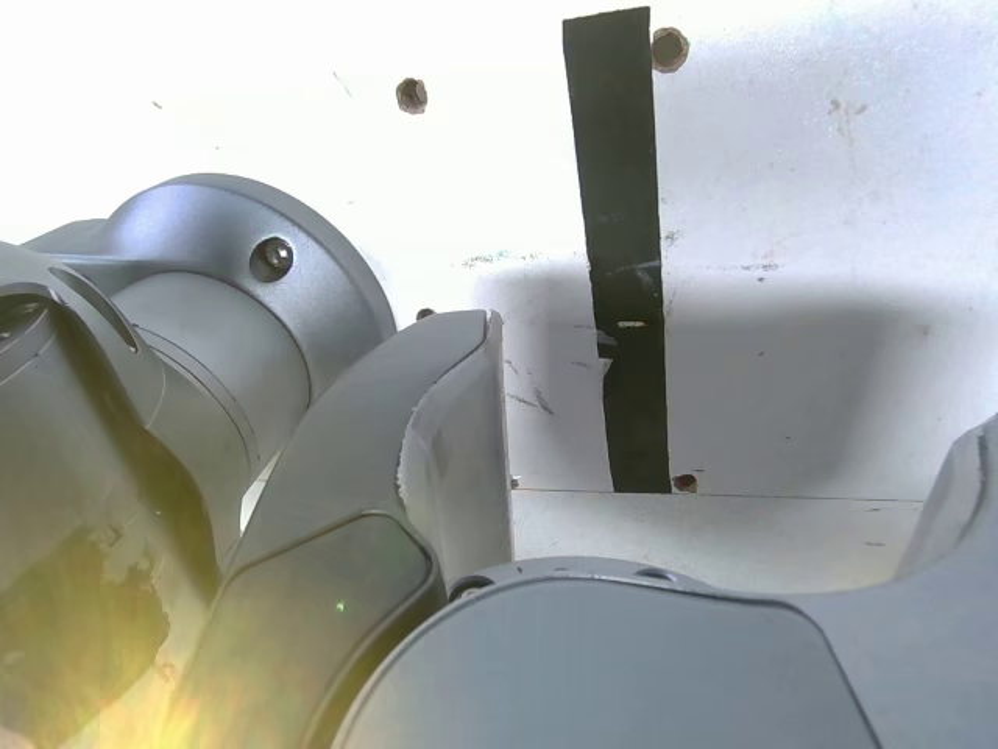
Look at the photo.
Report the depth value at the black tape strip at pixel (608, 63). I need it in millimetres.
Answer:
Looks like 145 millimeters.
